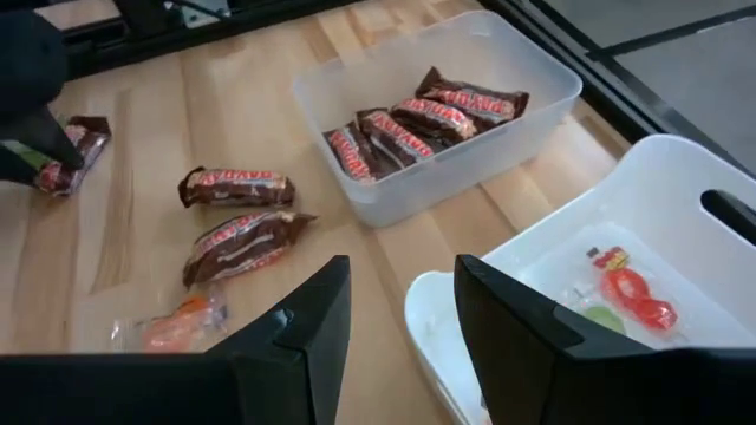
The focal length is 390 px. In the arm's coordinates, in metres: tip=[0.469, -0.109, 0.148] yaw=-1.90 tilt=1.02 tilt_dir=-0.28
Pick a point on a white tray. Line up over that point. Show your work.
White tray: pixel (639, 213)
Where the gripper would land: (416, 350)
Gap right in the picture ≈ 0.154 m
Gap up in the picture ≈ 0.102 m
Picture right, in the arm's axes = (cos(yaw), sin(yaw)) = (cos(-1.90), sin(-1.90)) = (-0.323, -0.946)
Picture up, in the arm's axes = (-sin(yaw), cos(yaw)) = (0.946, -0.323)
Move = gap right * picture right + gap up * picture up = 0.154 * (-0.323, -0.946) + 0.102 * (0.946, -0.323) = (0.047, -0.179) m
New position = tip + move = (0.469, -0.109) + (0.047, -0.179) = (0.516, -0.288) m
Length of the move = sqrt(0.047^2 + (-0.179)^2) = 0.185 m
Lined up before the move (within 0.02 m)? 0.185 >= 0.02, so no
